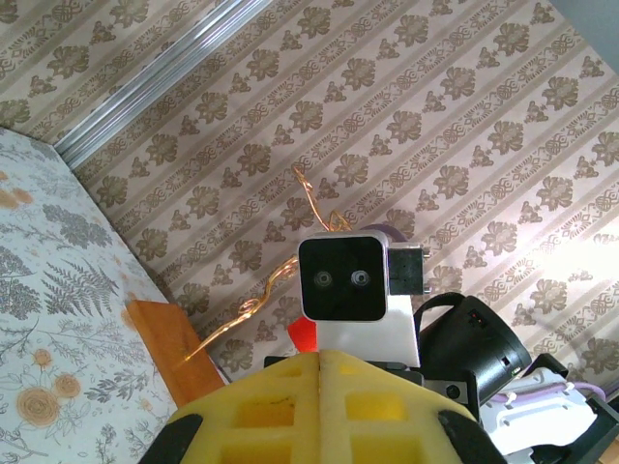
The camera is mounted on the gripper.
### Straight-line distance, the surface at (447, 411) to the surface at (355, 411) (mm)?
18

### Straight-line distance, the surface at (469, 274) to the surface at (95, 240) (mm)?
674

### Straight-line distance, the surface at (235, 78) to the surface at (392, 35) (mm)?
327

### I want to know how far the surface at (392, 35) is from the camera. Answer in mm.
747

